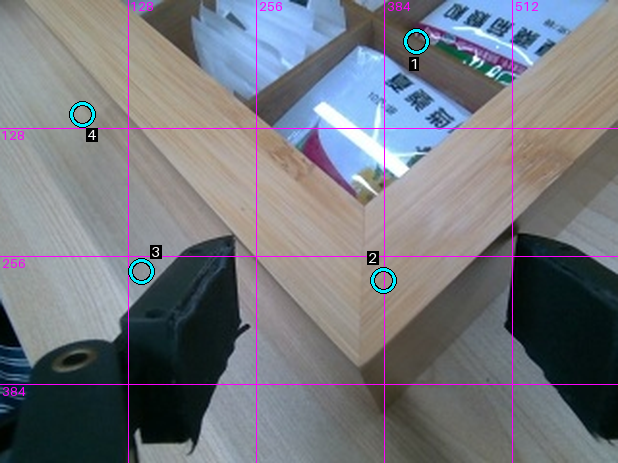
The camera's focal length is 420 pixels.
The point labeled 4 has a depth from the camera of 0.255 meters.
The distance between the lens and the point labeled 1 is 0.128 meters.
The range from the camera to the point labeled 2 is 0.079 meters.
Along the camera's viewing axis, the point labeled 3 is 0.195 meters out.
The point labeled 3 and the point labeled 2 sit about 0.147 meters from each other.
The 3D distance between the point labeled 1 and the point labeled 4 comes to 0.210 meters.
